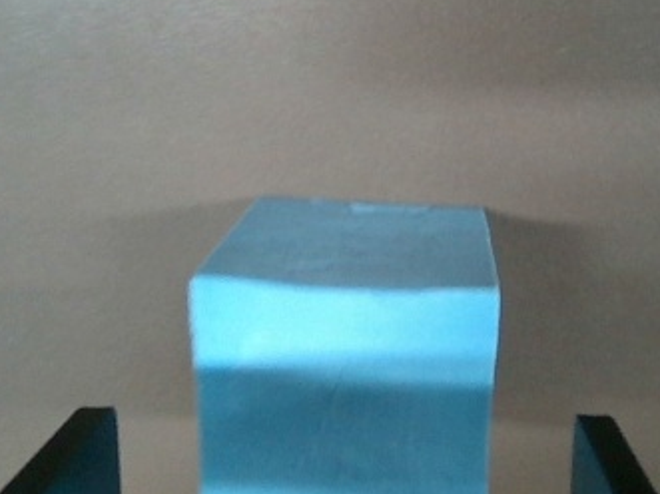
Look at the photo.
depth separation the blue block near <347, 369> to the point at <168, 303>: 0.071 meters
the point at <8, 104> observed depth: 0.210 meters
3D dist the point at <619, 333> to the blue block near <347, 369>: 0.094 meters
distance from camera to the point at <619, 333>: 0.207 meters
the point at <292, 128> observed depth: 0.202 meters
